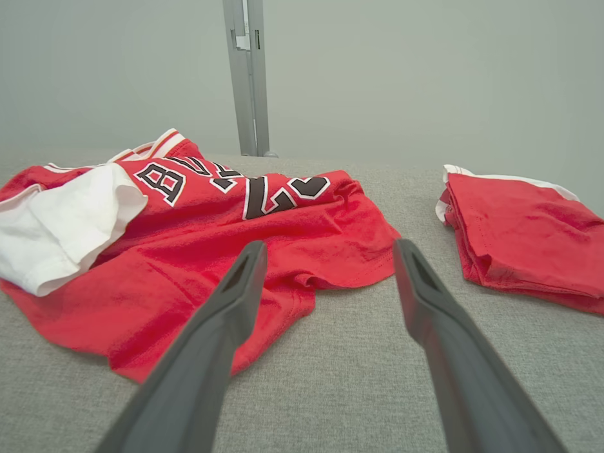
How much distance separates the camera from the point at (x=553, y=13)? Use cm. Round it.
55 cm, roughly.
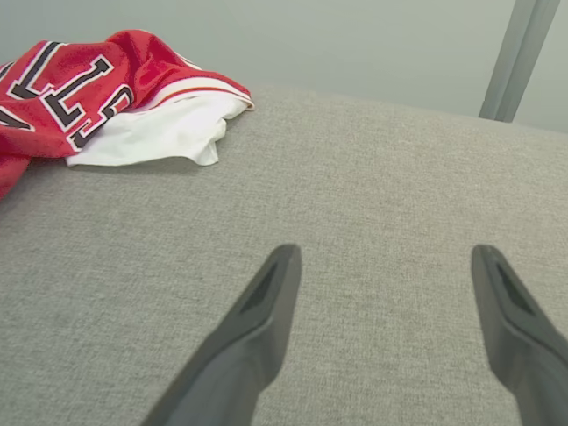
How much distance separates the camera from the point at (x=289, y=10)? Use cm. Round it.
64 cm, roughly.
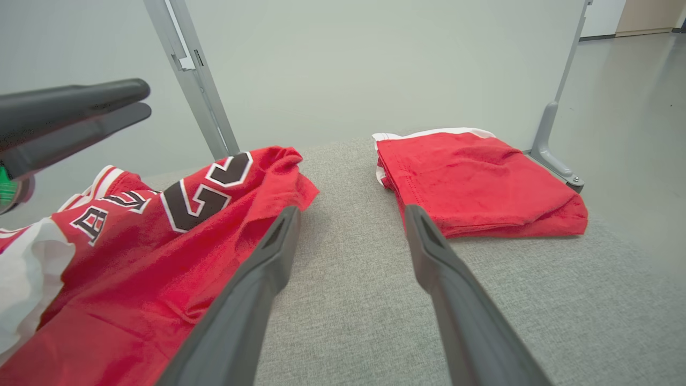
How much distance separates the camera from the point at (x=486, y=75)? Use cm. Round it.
71 cm, roughly.
